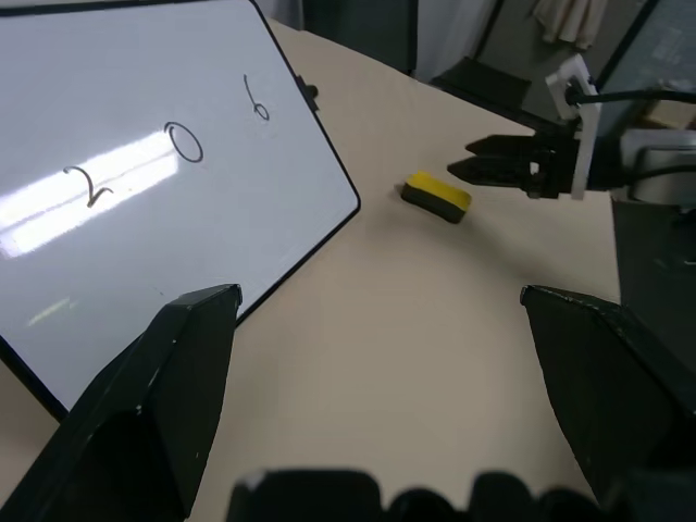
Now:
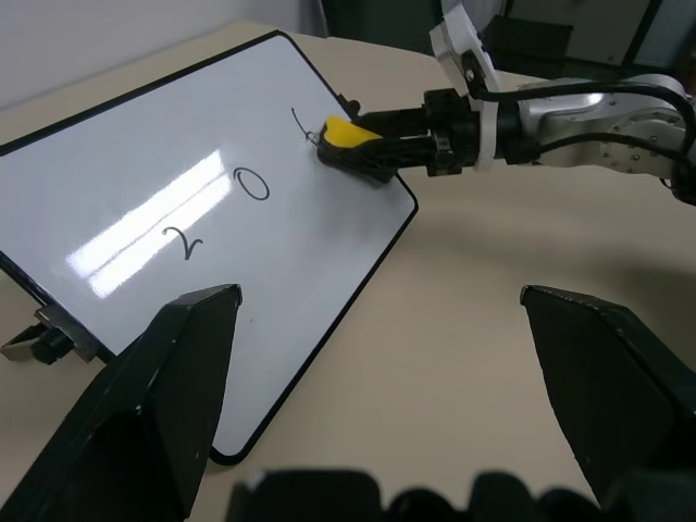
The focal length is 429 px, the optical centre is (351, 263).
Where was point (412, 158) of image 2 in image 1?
moved
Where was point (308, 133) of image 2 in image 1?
[257, 105]
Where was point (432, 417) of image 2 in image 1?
[338, 420]
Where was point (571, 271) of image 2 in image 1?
[500, 294]
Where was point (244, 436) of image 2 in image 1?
hidden
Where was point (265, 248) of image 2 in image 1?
[188, 213]
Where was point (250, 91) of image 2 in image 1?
[203, 46]
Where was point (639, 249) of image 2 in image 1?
[564, 285]
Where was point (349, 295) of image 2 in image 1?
[273, 281]
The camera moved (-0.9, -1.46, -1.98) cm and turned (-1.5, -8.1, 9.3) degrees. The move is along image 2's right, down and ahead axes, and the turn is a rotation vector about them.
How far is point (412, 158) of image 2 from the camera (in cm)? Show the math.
Match in image 1: it moved, so can't triangulate
Depth by eye ~ 34.3 cm
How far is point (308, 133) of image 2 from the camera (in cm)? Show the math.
Match in image 1: (257, 105)
Lens distortion: small
With the camera's turn undone = (257, 105) rotated by (1.5, 8.1, -9.3) degrees = (294, 108)
Parallax in y = 108 - 133 = -25 px
Pixels from centre = 108 - 263 = -155 px
Depth = (focal length * move down - pixels from centre * move ahead) / parallax = (429 * (-1.46) - (-155) * (-1.98)) / (-25) = (-626.34 - 306.9) / (-25) = -933.24 / (-25) = 37.3 cm
